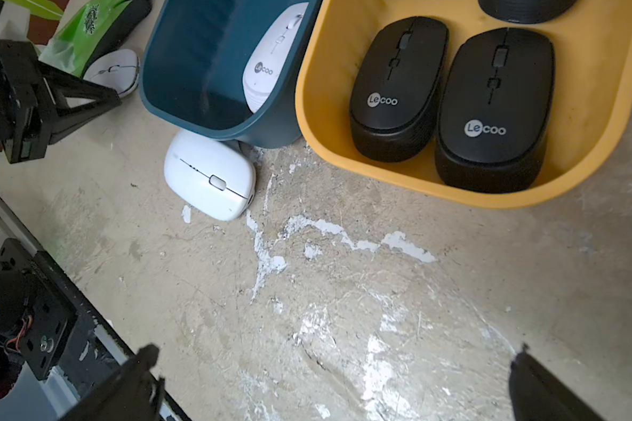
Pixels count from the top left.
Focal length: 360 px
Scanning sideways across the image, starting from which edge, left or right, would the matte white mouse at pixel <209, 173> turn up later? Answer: Right.
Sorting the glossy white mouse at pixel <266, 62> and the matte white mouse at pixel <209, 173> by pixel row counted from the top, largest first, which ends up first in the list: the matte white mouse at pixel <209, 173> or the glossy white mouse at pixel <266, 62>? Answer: The matte white mouse.
